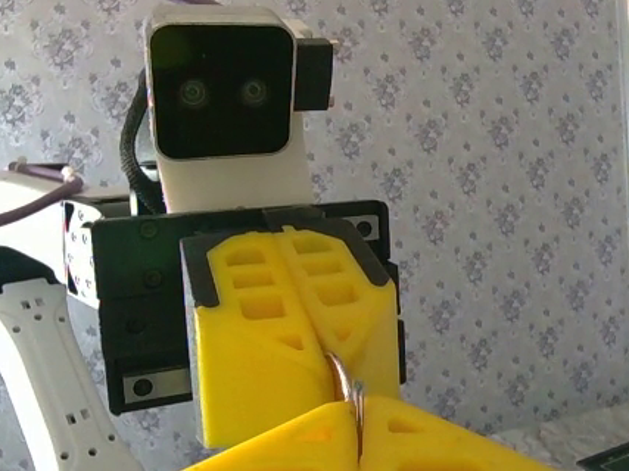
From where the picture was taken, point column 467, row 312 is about 0.83 m away.
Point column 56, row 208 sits 0.37 m from the camera.
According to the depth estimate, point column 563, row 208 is 0.86 m from the camera.
